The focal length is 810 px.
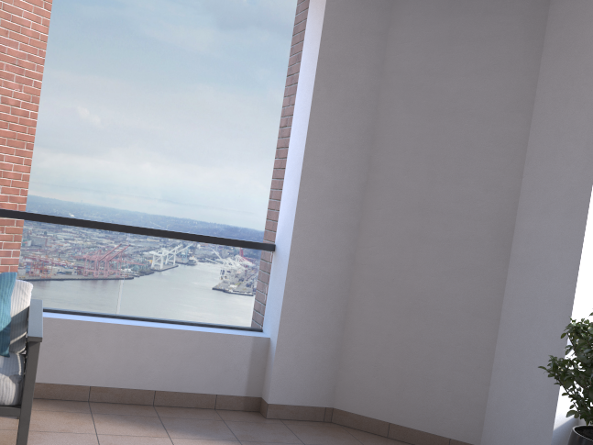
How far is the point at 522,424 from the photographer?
14.8 feet

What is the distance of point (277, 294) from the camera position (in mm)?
5298

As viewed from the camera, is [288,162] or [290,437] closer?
[290,437]

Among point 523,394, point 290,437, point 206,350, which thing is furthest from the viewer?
point 206,350

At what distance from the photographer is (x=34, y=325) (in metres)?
3.97

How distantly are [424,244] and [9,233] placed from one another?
8.41 feet

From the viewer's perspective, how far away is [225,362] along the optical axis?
523 cm

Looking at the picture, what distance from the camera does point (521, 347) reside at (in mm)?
4619

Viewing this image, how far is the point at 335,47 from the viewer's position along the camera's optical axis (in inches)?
204

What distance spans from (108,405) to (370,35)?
9.35ft

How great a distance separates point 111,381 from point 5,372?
1.23m

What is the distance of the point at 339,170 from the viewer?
5.24m

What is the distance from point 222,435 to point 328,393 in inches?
35.6

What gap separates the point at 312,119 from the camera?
16.9ft

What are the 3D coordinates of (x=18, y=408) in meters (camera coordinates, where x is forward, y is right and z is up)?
(3.80, -1.30, -0.87)

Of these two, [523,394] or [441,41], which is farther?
[441,41]

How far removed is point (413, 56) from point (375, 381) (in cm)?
209

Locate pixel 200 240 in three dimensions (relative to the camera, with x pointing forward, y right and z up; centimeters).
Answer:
(531, -63, -12)

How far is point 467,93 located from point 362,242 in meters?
1.15

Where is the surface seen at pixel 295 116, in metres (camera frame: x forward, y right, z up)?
(5.43, -0.01, 0.70)

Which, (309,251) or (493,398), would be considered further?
(309,251)

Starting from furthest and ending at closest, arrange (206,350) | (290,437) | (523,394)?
1. (206,350)
2. (290,437)
3. (523,394)

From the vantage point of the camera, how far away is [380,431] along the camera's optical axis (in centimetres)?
516
